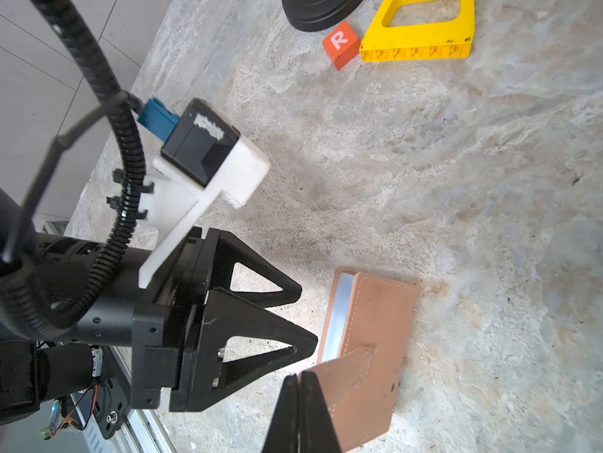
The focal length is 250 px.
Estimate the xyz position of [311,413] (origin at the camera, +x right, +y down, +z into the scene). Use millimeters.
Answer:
(3, 50, 70)

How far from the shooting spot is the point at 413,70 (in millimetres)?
258

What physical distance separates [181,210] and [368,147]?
7.63 inches

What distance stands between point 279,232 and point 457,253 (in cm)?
17.6

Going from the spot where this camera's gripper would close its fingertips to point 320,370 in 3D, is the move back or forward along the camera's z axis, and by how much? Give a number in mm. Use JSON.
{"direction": "forward", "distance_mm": 19}

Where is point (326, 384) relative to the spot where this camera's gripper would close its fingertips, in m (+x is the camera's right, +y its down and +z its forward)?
(0.011, 0.013, 0.021)

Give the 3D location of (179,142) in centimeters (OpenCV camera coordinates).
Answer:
(-6.1, -3.9, 12.8)

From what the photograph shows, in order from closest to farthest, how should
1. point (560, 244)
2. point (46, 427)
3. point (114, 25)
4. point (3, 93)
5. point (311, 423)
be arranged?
point (311, 423) → point (560, 244) → point (46, 427) → point (3, 93) → point (114, 25)

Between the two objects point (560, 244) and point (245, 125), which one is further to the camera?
point (245, 125)

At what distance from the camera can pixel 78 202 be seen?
51.0cm

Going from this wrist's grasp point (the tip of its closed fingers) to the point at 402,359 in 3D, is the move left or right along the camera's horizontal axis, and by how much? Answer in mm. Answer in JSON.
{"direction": "right", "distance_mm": 83}

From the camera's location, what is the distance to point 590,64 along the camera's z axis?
20.0cm

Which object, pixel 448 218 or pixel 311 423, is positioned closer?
pixel 311 423

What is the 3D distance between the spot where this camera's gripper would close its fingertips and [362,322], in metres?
0.083

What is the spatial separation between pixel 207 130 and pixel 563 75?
272mm

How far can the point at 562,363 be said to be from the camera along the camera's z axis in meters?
0.172

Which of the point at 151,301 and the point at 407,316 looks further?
the point at 407,316

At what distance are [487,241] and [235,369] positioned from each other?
0.693 feet

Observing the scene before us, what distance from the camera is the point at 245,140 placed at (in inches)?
5.22

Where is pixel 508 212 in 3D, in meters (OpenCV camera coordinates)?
(0.165, -0.010, 0.203)

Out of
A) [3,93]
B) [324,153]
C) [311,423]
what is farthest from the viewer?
[3,93]

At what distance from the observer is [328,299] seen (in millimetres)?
252

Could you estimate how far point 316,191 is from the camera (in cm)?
28.1

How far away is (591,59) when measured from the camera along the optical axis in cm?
20.0

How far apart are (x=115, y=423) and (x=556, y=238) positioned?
0.532 m

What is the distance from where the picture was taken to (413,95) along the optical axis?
10.00 inches
